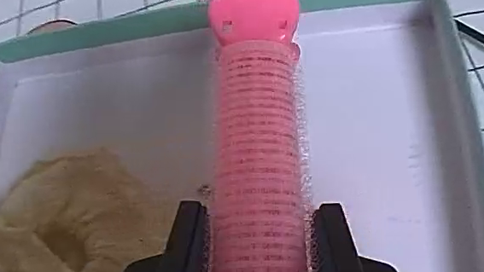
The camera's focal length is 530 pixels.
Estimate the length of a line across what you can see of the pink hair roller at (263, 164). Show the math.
True size ≈ 2.0 cm
Edge pixels: (215, 166), (300, 164)
Apparent size = √((300 − 215)² + (166 − 164)²) = 85 px
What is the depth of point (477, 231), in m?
0.177
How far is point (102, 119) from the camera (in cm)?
25.2
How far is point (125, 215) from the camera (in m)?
0.198
